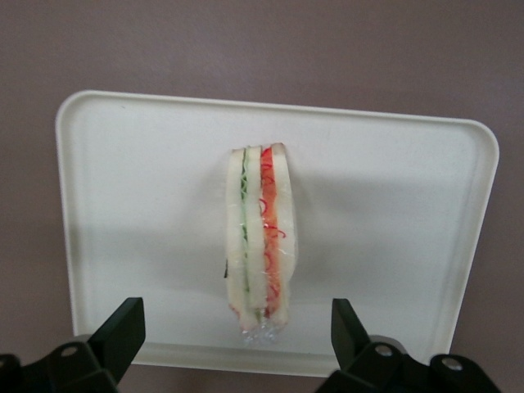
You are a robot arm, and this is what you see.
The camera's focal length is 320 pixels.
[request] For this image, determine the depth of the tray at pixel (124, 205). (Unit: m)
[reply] 0.295 metres
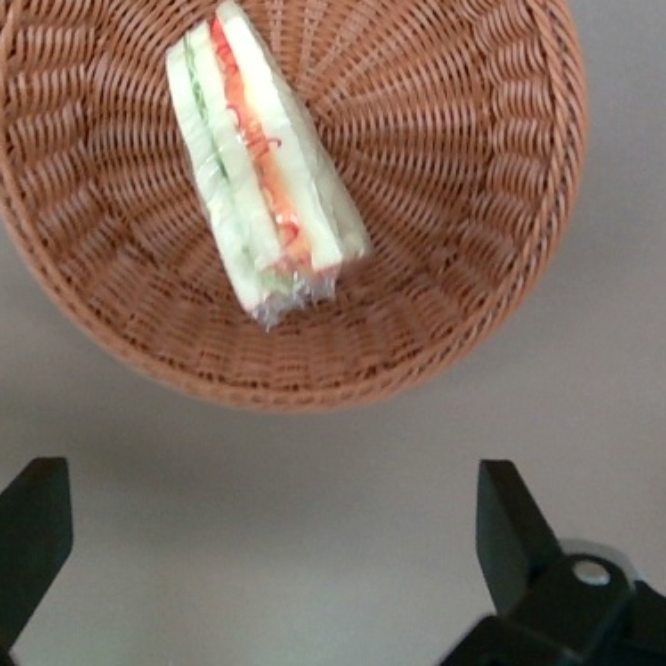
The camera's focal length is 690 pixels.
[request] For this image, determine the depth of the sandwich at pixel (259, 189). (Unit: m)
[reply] 0.290 metres
